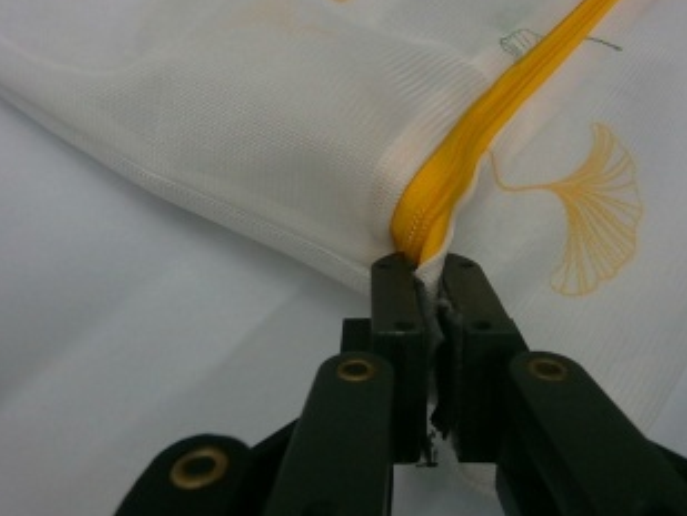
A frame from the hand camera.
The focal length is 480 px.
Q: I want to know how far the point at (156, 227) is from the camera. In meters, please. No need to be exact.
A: 0.15 m
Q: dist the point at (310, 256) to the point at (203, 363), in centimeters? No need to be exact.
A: 4 cm
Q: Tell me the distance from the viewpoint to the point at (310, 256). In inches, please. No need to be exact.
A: 5 in
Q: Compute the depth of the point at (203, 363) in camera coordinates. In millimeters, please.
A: 135 mm
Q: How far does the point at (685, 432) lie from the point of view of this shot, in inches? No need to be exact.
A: 5 in
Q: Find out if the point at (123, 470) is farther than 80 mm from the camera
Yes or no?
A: Yes
